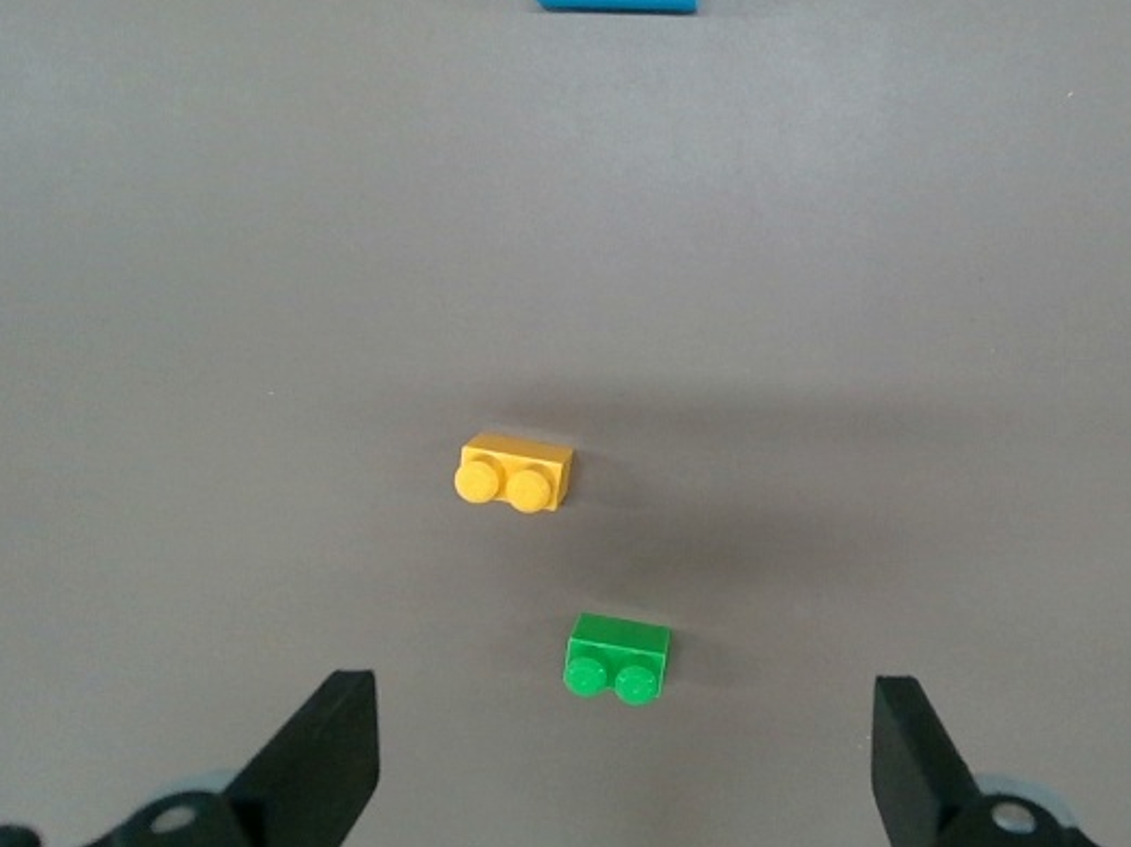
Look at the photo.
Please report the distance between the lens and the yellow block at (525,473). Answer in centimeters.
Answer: about 50.0 cm
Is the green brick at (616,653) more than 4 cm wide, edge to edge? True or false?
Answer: true
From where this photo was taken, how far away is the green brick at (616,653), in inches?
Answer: about 20.8 in
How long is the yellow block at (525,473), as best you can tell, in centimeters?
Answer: about 6.4 cm
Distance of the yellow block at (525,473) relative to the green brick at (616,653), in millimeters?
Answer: about 131 mm
